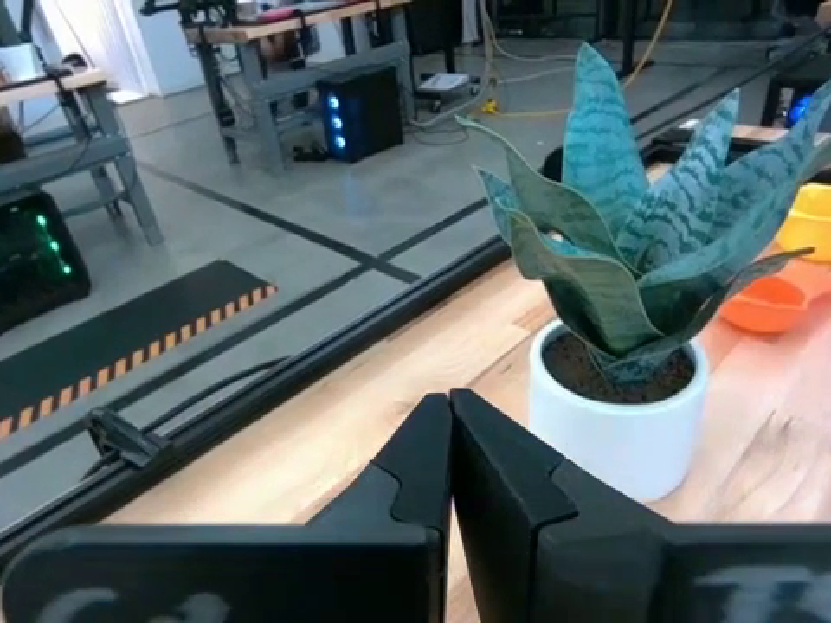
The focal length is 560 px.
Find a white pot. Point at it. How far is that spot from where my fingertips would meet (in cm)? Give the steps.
Where the fingertips would meet: pixel (445, 415), depth ≈ 11.0 cm
White pot: pixel (627, 442), depth ≈ 29.6 cm
Ahead = object depth - fingertip depth = 29.6 - 11.0 = 18.6 cm
Right of the fingertips ≈ 11.4 cm
Down from the fingertips ≈ 4.7 cm
Distance = sqrt(ahead^2 + right^2 + down^2) = sqrt(18.6^2 + 11.4^2 + 4.7^2) = 22.3 cm
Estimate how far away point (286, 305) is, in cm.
212.2
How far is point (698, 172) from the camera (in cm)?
26.0
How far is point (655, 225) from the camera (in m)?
0.28
